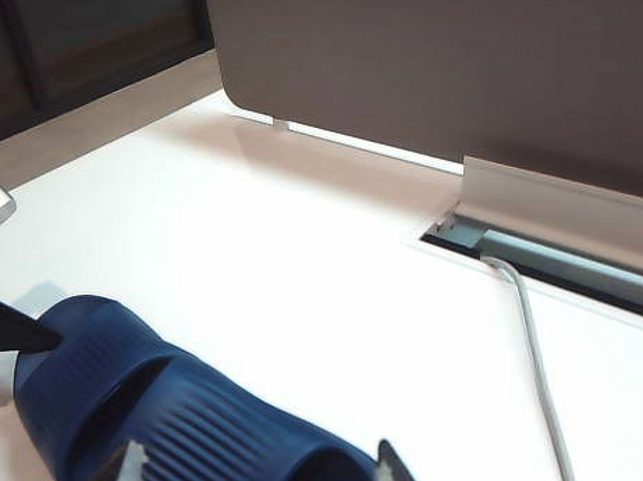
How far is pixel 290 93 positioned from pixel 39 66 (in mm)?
2557

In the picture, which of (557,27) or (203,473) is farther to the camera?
(557,27)

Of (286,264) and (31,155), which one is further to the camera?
(31,155)

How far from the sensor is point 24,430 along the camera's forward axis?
1.657ft

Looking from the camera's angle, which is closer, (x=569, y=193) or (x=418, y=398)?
(x=418, y=398)

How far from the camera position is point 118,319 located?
493 mm

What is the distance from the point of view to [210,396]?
0.364 meters

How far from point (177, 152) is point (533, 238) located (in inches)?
19.63

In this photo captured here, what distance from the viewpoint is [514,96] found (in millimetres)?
636

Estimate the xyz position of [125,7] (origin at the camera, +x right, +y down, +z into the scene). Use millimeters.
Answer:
(-1016, -1211, 3229)

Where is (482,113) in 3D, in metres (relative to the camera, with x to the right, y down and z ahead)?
(0.172, -0.136, 0.672)

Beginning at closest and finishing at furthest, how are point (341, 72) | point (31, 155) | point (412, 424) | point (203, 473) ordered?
point (203, 473) < point (412, 424) < point (341, 72) < point (31, 155)

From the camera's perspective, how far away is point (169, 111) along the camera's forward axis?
302.8 cm

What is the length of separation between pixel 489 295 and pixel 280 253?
8.49 inches

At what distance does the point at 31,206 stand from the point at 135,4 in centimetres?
281.1

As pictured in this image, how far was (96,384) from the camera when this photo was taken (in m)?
0.434

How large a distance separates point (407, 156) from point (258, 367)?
387 mm

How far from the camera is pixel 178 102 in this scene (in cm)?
311.9

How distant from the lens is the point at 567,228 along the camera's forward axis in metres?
0.643

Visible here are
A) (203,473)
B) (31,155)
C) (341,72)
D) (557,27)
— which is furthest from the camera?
(31,155)

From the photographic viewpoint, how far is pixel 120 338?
0.469 meters

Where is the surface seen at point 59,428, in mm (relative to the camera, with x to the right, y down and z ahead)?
(-172, 124, 426)

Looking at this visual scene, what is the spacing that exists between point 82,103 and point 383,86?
2.821 m
